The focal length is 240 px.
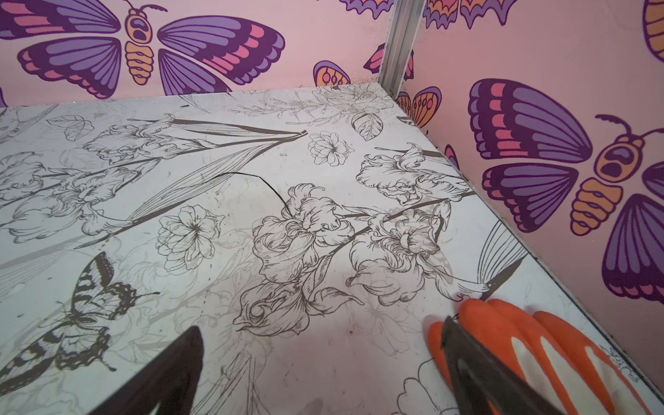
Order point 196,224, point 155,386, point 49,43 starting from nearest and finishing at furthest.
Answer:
point 155,386, point 196,224, point 49,43

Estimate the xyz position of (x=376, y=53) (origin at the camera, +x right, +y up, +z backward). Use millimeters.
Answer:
(81, 263, -440)

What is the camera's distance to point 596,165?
22.7cm

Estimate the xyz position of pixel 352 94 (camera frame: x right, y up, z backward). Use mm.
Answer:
(32, 175, -398)

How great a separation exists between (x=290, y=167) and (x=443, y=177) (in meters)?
0.179

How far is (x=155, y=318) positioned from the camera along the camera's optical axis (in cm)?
16.5

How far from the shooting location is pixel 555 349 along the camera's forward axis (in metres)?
0.159

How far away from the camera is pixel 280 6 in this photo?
1.136 ft

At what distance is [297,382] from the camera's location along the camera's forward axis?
153mm

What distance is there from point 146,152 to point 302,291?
0.770 ft

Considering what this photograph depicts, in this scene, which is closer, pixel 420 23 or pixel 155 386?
pixel 155 386

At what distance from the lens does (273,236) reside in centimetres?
21.6

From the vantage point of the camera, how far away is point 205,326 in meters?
0.166

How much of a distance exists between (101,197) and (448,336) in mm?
297

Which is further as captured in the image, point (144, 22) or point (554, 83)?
point (144, 22)

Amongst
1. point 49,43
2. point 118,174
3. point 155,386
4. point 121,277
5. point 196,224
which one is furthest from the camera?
point 49,43

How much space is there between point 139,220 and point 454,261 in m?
0.283

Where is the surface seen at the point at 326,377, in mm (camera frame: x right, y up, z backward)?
(-4, -101, -157)

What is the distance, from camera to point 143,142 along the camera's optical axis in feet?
0.903

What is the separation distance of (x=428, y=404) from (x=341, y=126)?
286mm

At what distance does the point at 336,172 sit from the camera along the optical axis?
276 mm

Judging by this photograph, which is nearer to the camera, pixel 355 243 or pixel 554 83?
pixel 355 243

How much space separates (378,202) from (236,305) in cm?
15.8
